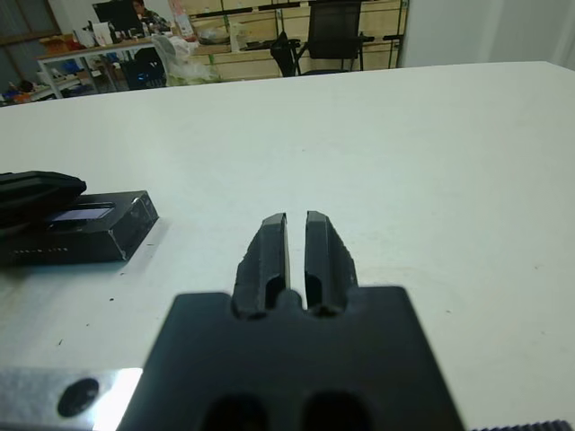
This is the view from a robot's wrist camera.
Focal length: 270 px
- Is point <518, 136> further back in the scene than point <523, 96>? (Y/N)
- N
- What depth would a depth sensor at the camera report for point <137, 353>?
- roughly 13.4 cm
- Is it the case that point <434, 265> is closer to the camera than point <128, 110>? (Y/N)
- Y
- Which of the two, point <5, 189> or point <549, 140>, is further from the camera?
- point <549, 140>
